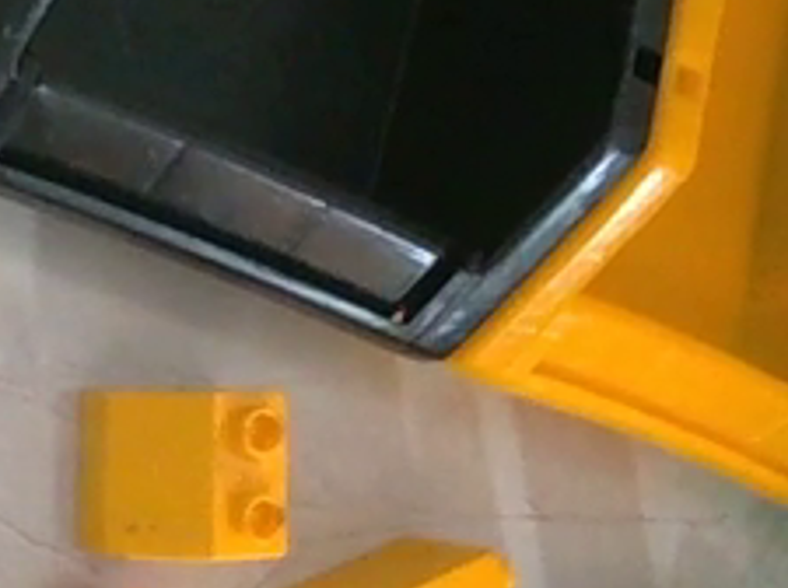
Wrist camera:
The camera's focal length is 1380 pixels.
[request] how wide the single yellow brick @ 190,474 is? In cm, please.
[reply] 4.1 centimetres
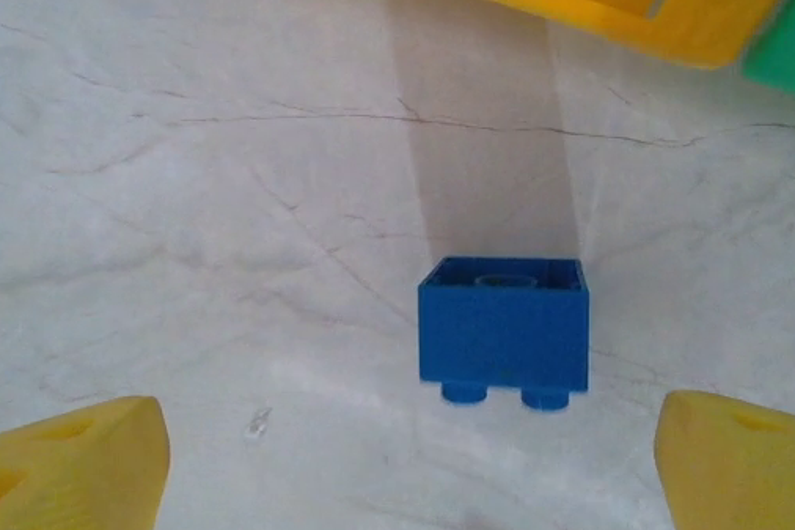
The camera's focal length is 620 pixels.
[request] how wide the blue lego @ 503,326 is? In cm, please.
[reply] 3.1 centimetres
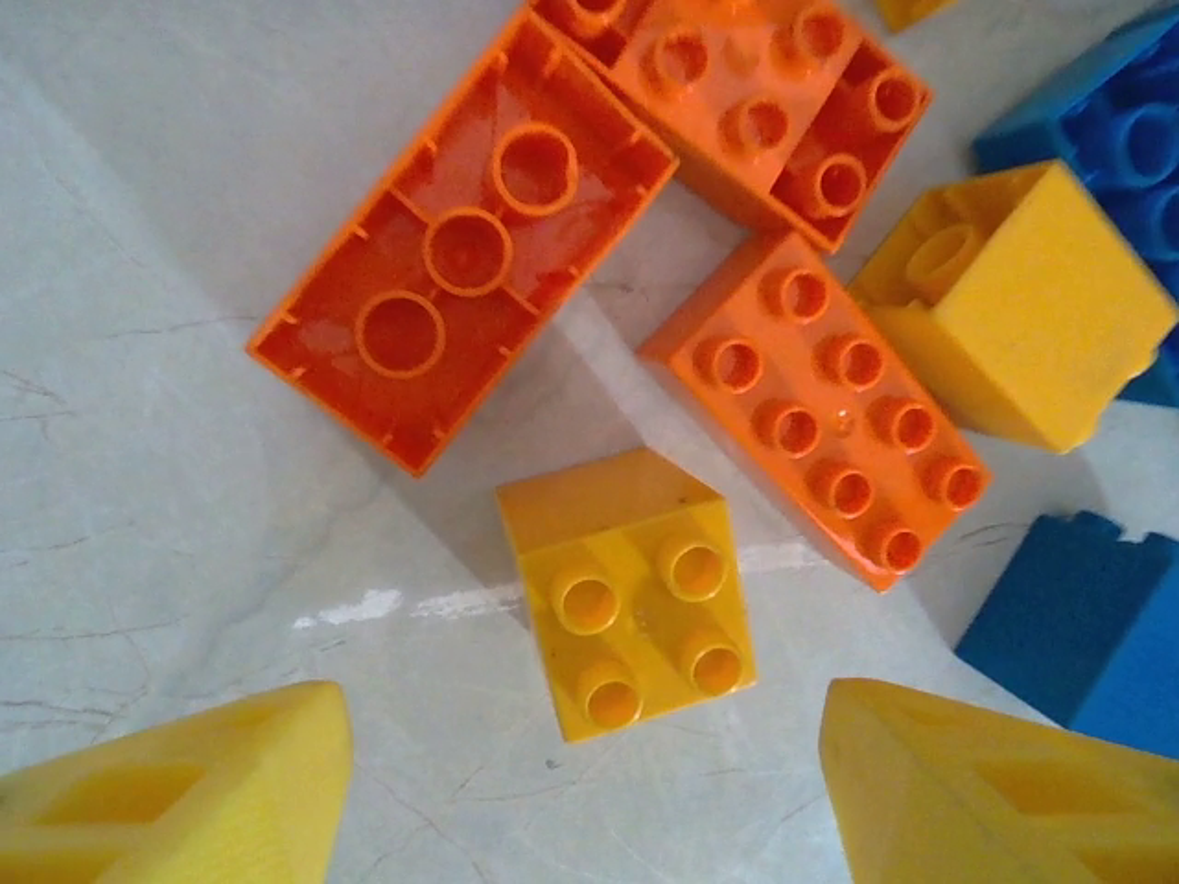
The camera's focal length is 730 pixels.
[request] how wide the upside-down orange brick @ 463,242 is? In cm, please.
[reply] 3.1 centimetres
